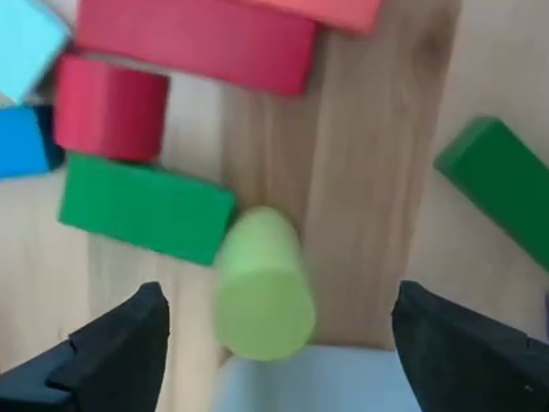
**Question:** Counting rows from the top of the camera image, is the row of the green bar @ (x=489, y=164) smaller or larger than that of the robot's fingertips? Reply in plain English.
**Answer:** The row number is smaller for the green bar @ (x=489, y=164).

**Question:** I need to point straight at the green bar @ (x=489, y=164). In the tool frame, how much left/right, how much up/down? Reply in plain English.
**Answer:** Aligning the claw with the green bar @ (x=489, y=164) in the end effector's frame takes 7.6 centimetres right and 2.6 centimetres up.

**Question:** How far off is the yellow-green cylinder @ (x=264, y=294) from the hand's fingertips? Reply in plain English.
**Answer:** From the end effector fingertips to the yellow-green cylinder @ (x=264, y=294) it is 0.8 centimetres.

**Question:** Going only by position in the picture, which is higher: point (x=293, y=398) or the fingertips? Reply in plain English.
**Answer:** The fingertips are higher in the picture.

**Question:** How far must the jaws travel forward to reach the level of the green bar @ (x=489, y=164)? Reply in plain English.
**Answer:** To be level with the green bar @ (x=489, y=164), the gripper must still advance 5.1 centimetres.

